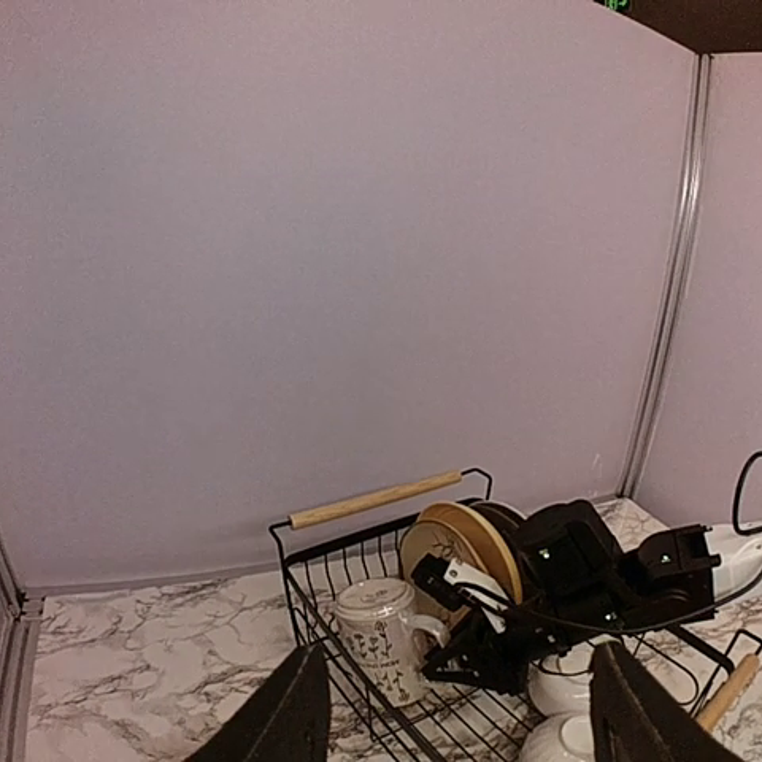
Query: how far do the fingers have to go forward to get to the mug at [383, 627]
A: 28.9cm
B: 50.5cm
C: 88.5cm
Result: A: 28.9cm
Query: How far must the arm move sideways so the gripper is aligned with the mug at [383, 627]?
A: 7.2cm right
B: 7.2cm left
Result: B: 7.2cm left
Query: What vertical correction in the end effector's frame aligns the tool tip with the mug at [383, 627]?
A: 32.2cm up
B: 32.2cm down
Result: B: 32.2cm down
